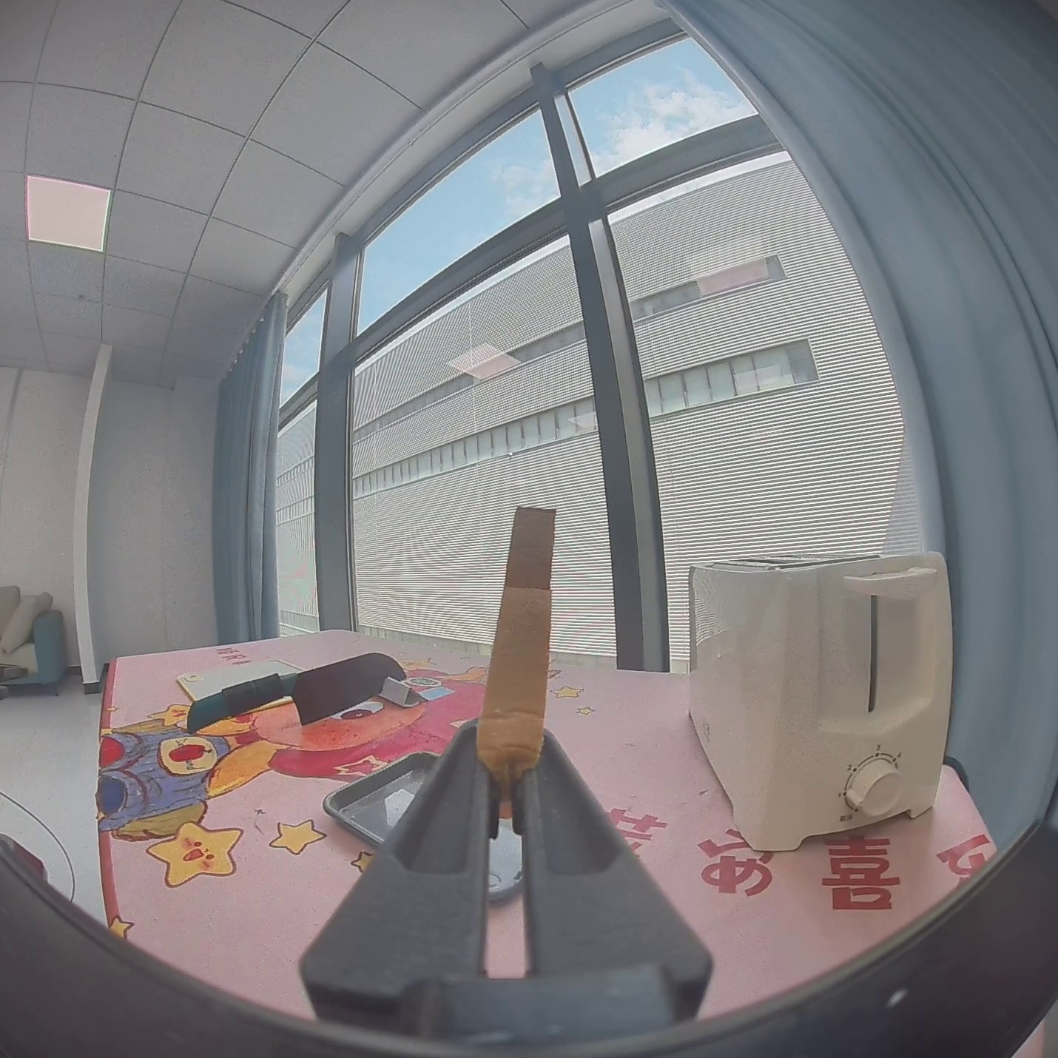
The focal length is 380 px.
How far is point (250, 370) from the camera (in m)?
2.28
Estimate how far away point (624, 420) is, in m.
0.83
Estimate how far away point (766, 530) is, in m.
0.73
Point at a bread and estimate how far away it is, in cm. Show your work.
Position in the image: (519, 637)
Edge pixels: (490, 659), (548, 665)
Size in pixels = √((548 − 490)² + (665 − 659)²) = 58 px
Actual size ≈ 1.3 cm
Distance from the camera = focal length × actual size / size in pixels = 380 × 1.3 / 58 = 8.5 cm
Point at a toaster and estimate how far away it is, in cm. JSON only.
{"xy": [820, 689], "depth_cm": 15.4}
